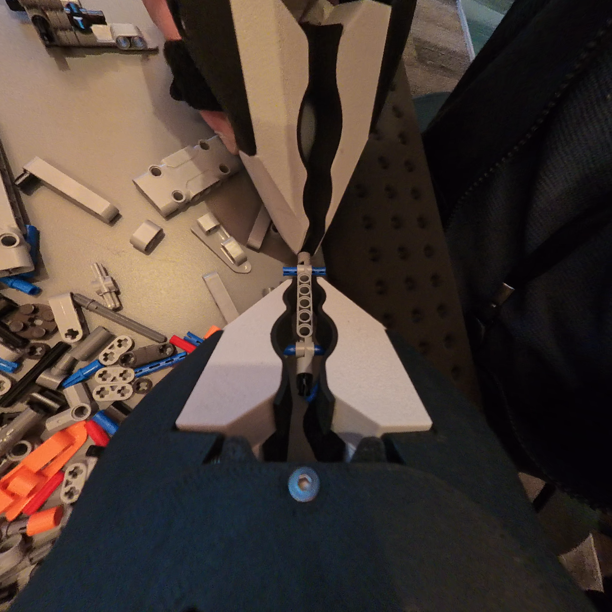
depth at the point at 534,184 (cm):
16.3
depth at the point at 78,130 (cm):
13.2
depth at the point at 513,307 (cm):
18.3
